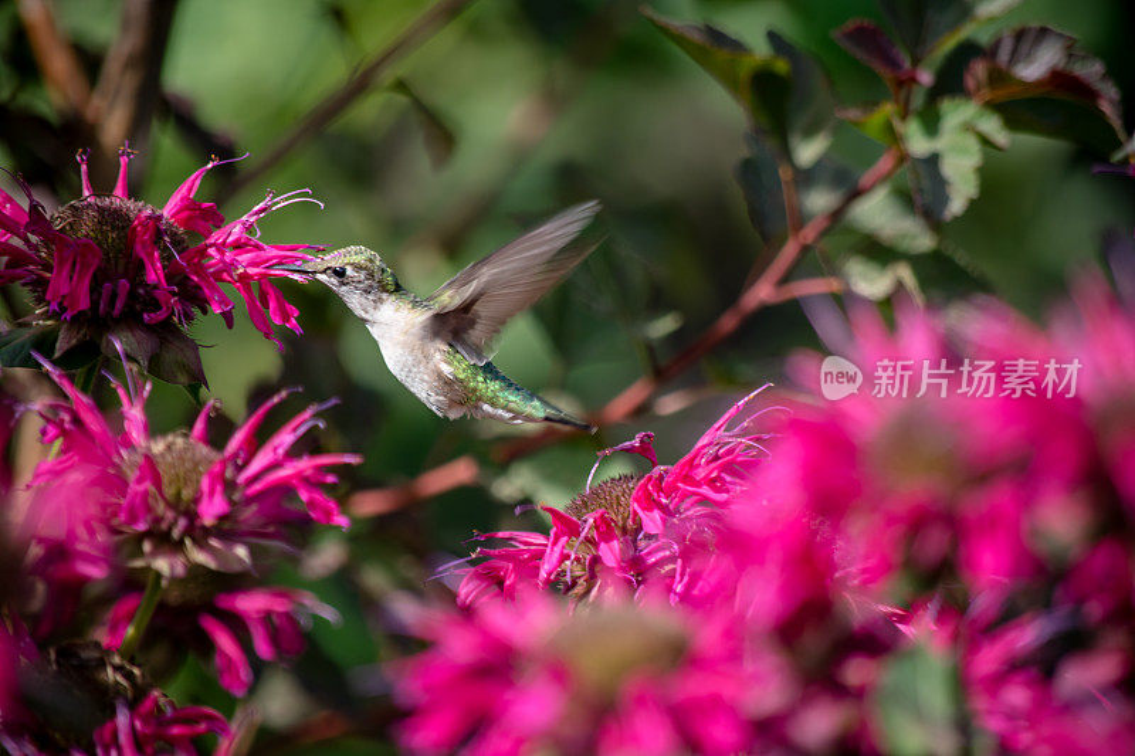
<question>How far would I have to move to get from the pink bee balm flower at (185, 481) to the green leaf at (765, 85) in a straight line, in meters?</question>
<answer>0.171 meters</answer>
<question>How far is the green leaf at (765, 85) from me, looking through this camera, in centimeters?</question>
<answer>45.2 centimeters</answer>
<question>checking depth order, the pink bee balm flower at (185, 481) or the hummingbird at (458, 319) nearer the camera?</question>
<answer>the pink bee balm flower</answer>
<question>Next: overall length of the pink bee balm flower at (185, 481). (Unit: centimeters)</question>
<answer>6.6 centimeters</answer>
